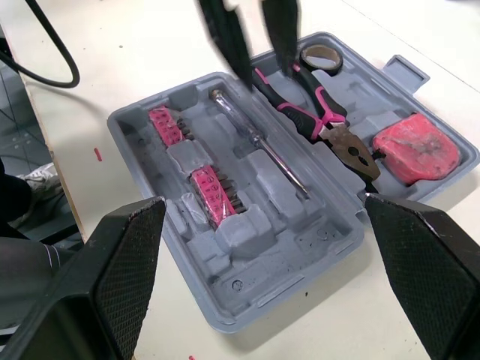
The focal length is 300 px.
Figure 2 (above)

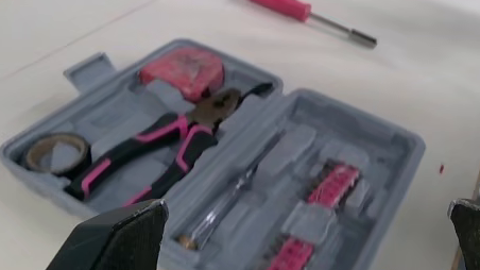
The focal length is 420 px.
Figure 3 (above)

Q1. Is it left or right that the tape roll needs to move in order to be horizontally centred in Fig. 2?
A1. left

